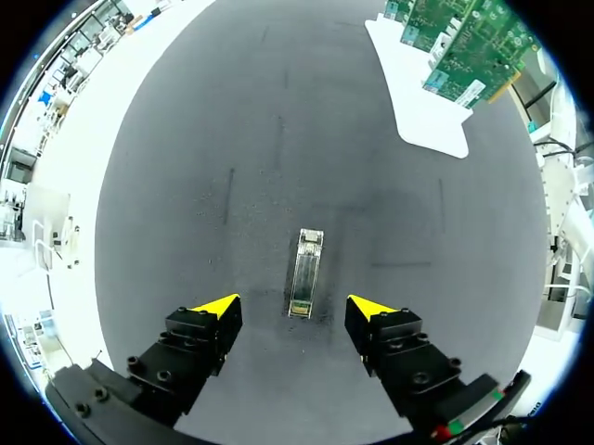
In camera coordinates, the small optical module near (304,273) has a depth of 11.7 cm.
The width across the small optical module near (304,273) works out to 1.5 cm.
